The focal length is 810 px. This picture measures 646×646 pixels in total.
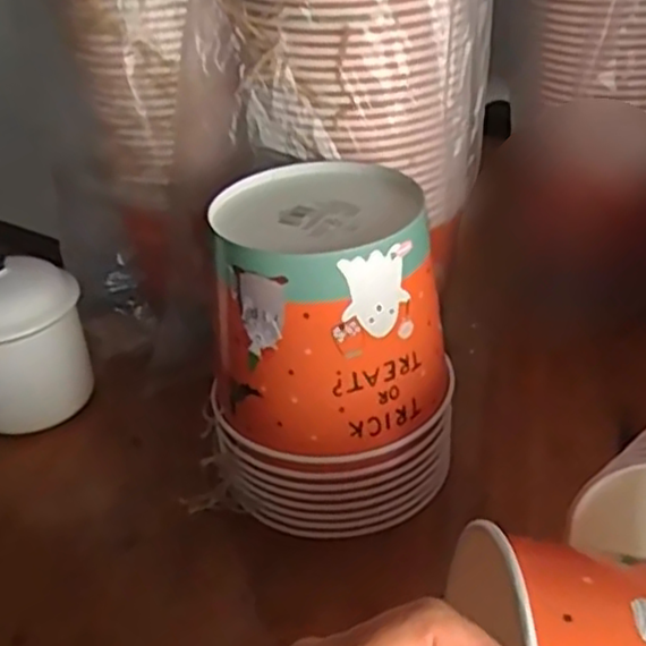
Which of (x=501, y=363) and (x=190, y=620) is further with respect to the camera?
(x=501, y=363)

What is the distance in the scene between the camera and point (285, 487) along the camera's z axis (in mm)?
512

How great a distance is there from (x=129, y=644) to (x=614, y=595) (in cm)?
31.1

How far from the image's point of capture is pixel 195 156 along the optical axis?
1.982 ft

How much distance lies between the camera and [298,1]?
0.516m

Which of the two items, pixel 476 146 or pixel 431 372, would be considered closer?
pixel 431 372

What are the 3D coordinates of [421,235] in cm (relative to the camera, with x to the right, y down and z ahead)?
(5.6, -5.0, 46.3)

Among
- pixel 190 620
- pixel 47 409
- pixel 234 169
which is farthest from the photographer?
pixel 47 409

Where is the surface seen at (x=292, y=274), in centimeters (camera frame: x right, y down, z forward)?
(-1.6, -2.6, 43.7)

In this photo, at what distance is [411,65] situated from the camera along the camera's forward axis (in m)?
0.533

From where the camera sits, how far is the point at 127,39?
58.2 cm

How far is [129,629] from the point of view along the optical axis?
0.490 metres

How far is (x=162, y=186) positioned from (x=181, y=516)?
0.256 meters

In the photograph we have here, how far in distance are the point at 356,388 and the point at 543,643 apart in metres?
0.219

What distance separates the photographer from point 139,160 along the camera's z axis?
637mm

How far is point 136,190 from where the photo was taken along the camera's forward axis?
648 millimetres

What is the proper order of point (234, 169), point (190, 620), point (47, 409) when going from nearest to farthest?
point (190, 620) → point (234, 169) → point (47, 409)

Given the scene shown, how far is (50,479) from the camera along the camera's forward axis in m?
0.592

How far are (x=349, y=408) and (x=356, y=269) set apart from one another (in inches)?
3.47

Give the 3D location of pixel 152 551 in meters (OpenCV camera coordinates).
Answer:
(-0.113, 0.151, 0.530)

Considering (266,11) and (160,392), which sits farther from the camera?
(160,392)

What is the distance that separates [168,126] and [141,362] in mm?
195

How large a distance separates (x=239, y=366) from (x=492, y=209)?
36.0 cm
